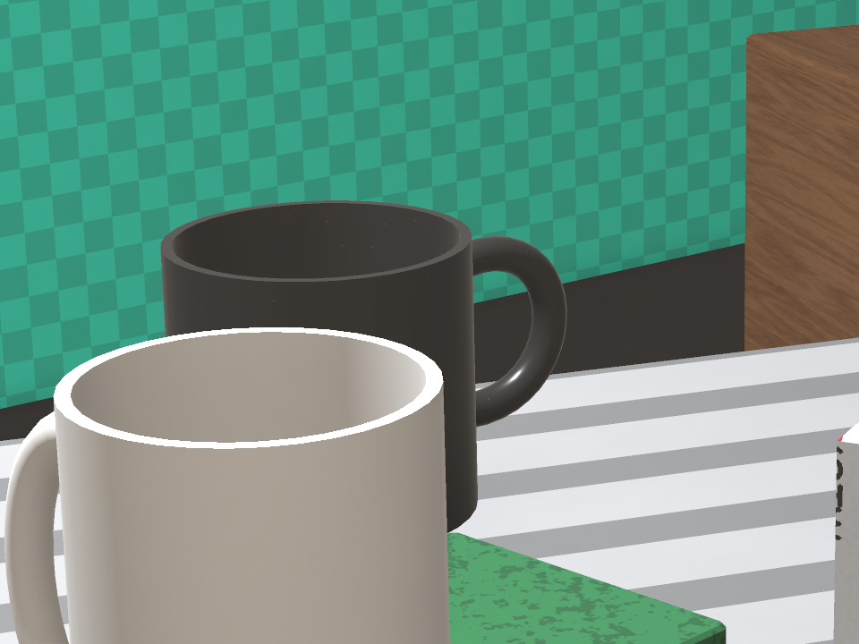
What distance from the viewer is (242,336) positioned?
1.763 feet

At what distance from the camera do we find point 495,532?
743 millimetres

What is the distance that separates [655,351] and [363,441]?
348.4 centimetres

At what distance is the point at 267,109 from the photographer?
3917 mm

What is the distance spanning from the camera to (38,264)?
376.4 cm

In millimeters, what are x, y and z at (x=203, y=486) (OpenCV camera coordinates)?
(-38, 28, 475)

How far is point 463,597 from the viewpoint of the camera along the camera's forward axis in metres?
0.637

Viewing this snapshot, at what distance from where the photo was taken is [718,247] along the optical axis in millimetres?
4463

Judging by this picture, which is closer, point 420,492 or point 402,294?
point 420,492

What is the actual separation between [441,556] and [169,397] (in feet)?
0.216

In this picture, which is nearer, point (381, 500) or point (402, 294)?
point (381, 500)

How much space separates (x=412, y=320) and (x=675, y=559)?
9.2 cm

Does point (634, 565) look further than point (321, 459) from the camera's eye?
Yes

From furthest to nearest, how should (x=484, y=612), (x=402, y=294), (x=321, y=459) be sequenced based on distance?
(x=402, y=294)
(x=484, y=612)
(x=321, y=459)

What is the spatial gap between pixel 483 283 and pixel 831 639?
3541 millimetres

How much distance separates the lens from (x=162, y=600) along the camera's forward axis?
0.484 meters

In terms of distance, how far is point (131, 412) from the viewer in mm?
530

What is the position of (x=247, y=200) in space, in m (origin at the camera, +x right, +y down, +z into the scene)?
(-0.257, -0.171, 3.932)

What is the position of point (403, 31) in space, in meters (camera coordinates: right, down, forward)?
(-0.038, -0.418, 4.019)

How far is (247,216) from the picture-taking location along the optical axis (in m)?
0.777

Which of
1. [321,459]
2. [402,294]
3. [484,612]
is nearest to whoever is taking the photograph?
[321,459]

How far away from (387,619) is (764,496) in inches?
11.35

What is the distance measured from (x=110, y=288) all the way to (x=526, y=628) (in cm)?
325.2
